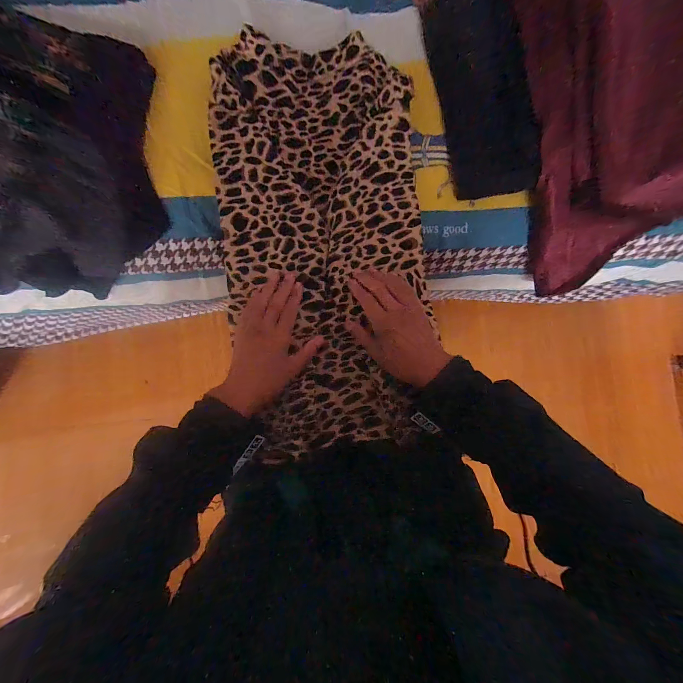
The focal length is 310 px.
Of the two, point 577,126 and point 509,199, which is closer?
point 577,126

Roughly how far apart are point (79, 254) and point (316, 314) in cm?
36.9

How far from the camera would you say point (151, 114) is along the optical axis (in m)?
0.45

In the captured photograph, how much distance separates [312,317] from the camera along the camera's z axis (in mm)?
438

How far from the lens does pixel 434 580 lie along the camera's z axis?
0.39 meters

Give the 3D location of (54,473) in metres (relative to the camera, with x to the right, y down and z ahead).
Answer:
(-1.001, 0.462, 1.073)

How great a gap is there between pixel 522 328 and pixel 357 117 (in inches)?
36.15

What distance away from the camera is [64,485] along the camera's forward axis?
1.09m

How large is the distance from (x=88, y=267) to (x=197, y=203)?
0.655ft

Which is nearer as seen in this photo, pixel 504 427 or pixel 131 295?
pixel 504 427

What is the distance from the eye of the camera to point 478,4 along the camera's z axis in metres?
0.44

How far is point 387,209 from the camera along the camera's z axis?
45.4cm

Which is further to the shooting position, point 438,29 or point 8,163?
point 438,29

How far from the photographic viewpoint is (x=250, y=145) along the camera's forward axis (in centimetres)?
42.1

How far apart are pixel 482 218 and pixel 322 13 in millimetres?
403

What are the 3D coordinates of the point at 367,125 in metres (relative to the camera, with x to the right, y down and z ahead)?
(0.037, -0.303, 0.433)

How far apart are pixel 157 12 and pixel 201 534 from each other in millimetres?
724

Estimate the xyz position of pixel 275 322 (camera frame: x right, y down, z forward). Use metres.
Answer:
(-0.090, -0.026, 0.422)

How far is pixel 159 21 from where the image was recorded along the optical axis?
447 millimetres

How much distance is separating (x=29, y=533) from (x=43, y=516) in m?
0.05

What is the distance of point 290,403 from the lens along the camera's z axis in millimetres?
422
